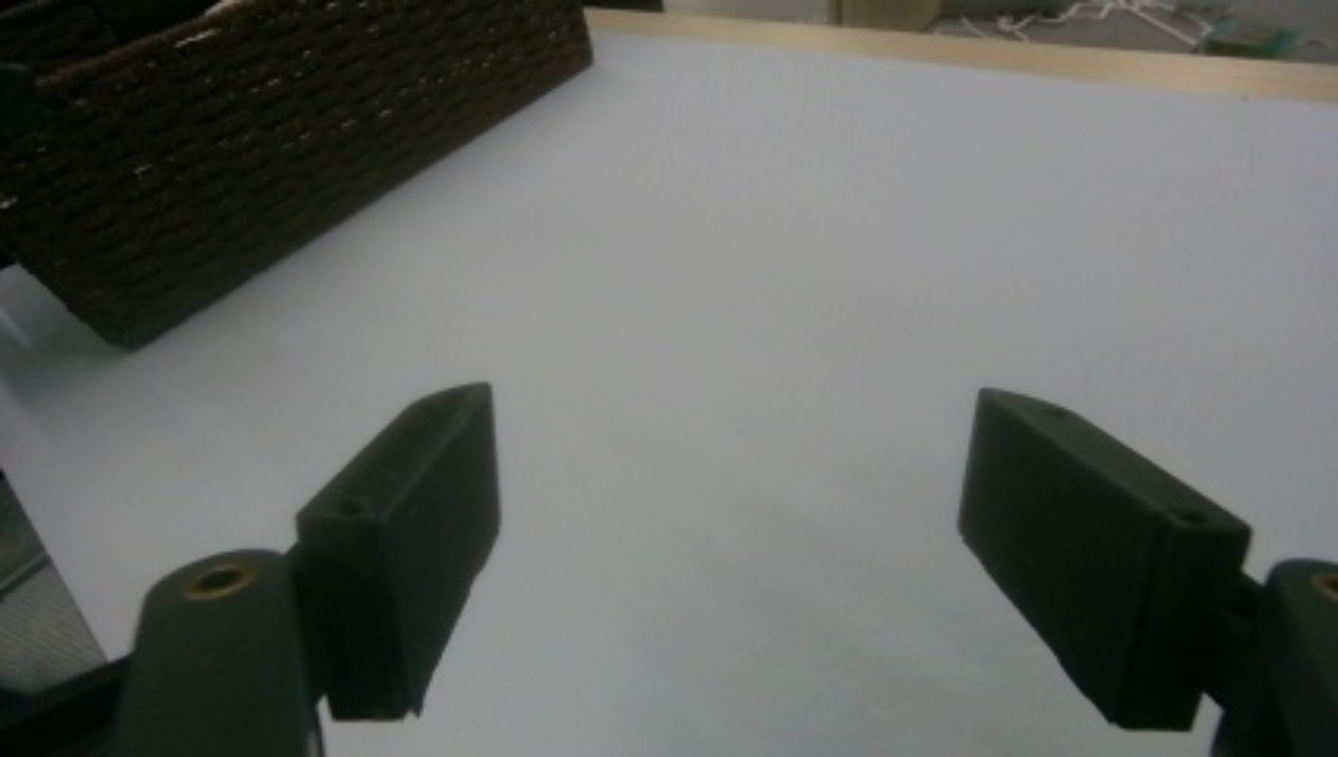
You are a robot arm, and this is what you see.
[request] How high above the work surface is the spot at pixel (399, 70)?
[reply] 55 mm.
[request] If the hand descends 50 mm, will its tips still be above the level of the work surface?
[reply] Yes.
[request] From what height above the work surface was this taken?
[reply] 188 mm.
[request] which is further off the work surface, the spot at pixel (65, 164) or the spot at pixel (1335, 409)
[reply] The spot at pixel (65, 164).
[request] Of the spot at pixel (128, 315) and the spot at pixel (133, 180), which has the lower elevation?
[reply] The spot at pixel (128, 315).
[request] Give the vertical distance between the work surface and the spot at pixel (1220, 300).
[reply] 0 mm.
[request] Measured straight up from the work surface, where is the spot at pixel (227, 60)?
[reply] 96 mm.
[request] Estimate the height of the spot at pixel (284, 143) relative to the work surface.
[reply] 51 mm.
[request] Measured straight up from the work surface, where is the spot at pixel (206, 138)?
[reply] 70 mm.
